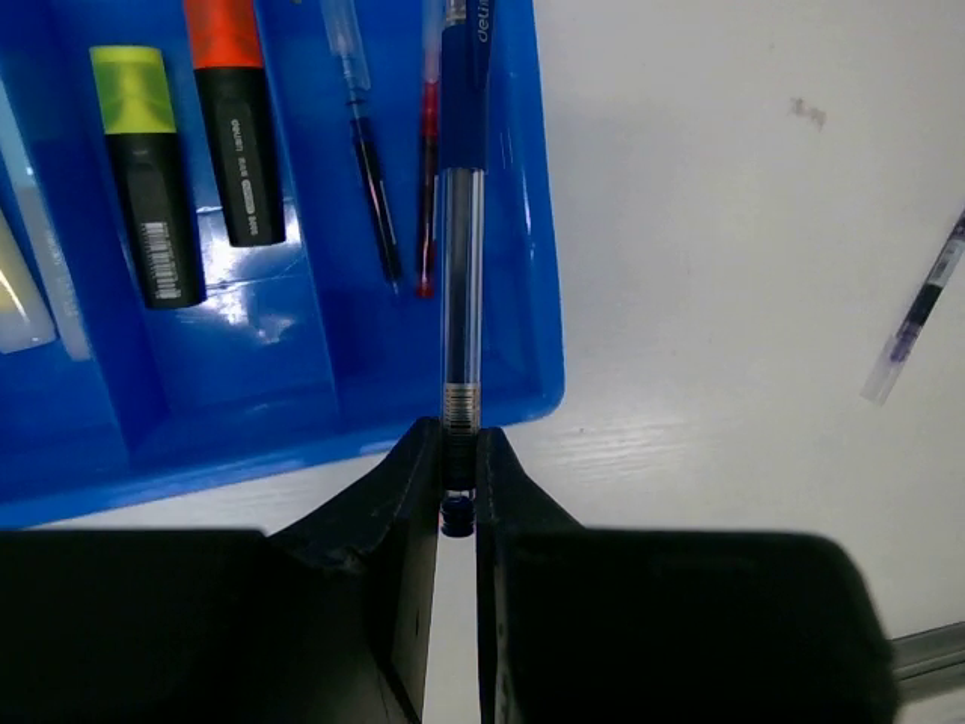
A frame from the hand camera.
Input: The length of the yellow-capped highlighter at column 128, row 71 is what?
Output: About 104 millimetres.
